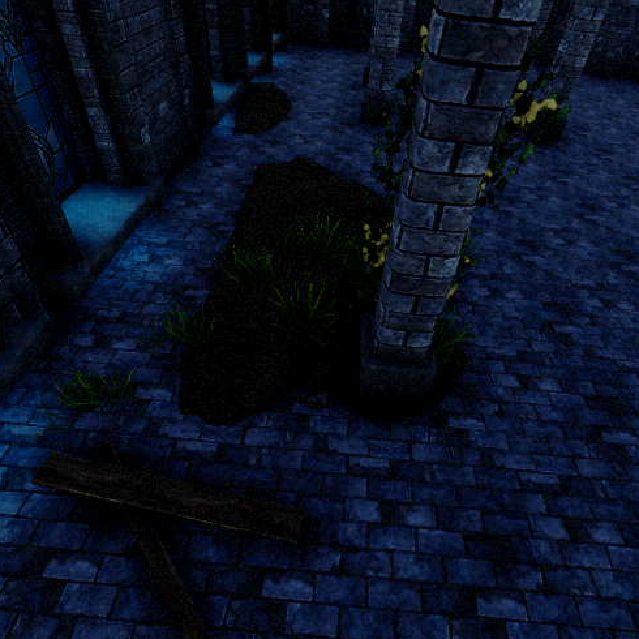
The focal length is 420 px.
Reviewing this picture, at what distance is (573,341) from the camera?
482 cm

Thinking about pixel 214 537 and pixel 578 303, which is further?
pixel 578 303

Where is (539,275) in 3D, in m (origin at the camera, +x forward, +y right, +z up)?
(5.74, 3.11, 0.62)

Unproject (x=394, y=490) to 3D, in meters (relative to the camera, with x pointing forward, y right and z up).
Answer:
(3.44, 0.63, -1.43)

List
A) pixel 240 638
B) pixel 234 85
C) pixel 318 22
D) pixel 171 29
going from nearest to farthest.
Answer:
pixel 240 638 < pixel 171 29 < pixel 234 85 < pixel 318 22

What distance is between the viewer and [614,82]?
14.5m

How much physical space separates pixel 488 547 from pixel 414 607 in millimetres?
748

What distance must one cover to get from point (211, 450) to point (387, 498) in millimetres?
1547

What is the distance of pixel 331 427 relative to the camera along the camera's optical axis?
3.86m

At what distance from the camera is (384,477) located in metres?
3.52

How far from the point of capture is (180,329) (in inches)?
168

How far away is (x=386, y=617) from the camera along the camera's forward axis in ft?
9.19

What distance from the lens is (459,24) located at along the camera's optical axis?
207 cm

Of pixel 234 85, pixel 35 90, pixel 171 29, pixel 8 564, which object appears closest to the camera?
pixel 8 564

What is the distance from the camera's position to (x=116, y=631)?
272cm

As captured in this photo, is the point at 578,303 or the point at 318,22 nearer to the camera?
the point at 578,303

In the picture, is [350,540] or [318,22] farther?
[318,22]

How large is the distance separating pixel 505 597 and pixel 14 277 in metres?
4.79

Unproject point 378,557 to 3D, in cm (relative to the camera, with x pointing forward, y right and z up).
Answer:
(307, 45, -177)

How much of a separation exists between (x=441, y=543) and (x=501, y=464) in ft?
3.09

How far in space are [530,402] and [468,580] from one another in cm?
191

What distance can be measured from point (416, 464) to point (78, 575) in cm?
264

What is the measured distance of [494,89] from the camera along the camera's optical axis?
2.24m
